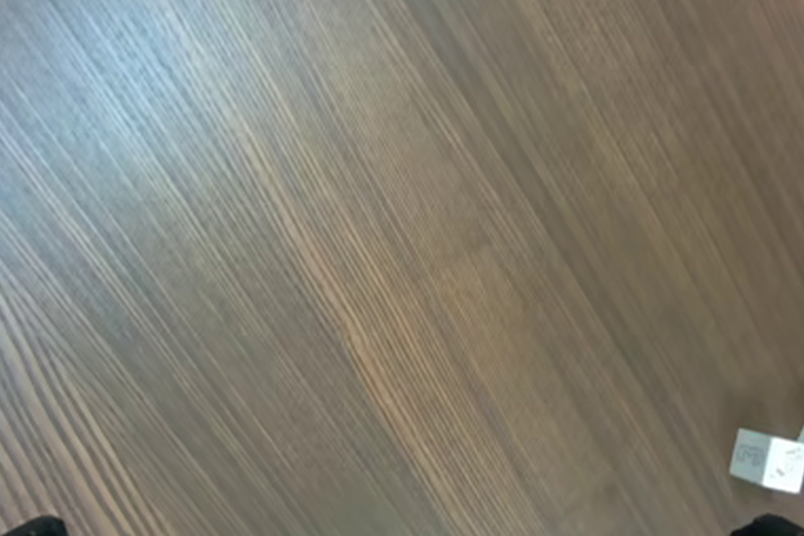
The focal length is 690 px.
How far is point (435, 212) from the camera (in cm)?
37.5
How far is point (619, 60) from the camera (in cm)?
40.8
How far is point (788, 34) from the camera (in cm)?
44.6
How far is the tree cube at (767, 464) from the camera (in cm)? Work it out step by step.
Physical size ≈ 3.1 cm
Edge pixels: (762, 486), (775, 437)
Size in the image = √((775 - 762)² + (486 - 437)²) = 51 px
Distance from the camera = focal length × physical size / size in the image = 690 × 3.1 / 51 = 41.9 cm
